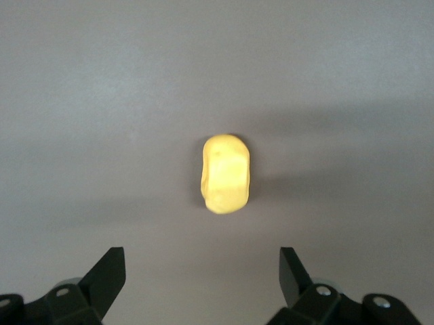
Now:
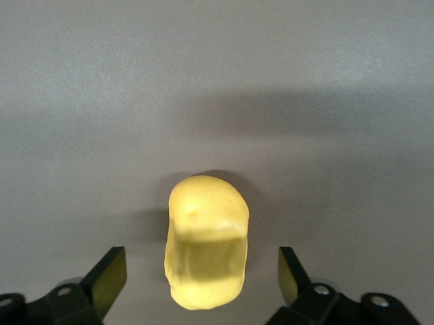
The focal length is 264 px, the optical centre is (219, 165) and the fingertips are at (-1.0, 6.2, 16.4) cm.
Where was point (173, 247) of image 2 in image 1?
[208, 176]
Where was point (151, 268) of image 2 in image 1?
[191, 197]
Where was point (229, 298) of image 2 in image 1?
[240, 206]
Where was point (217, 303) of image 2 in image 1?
[233, 209]
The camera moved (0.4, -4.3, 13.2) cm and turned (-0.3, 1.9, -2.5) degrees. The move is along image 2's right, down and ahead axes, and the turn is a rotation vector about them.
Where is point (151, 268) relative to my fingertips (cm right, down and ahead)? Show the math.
In image 1: (191, 197)
Lens distortion: small
Corrected for the turn = (191, 197) rotated by (0.3, -1.9, 2.5) degrees = (181, 194)
Disparity in y = 194 - 268 = -74 px
Pixels from centre = 194 - 165 = 29 px
Depth = (focal length × move down - pixels from centre × move ahead) / disparity = (264 × (-4.3) - 29 × 13.2) / (-74) = (-1135.2 - 382.8) / (-74) = -1518 / (-74) = 20.5 cm
Right of the camera = (x - centre x) × depth / focal length = (151 - 219) × 20.5 / 264 = -5.3 cm
Down from the camera = (y - centre y) × depth / focal length = (268 - 165) × 20.5 / 264 = 8.0 cm
From the fingertips = (right, down, depth) - fingertips = (-5.3, 8.0, 20.5) - (-1.0, 6.2, 16.4) = (-4.3, 1.8, 4.1) cm
Between the fingers? no
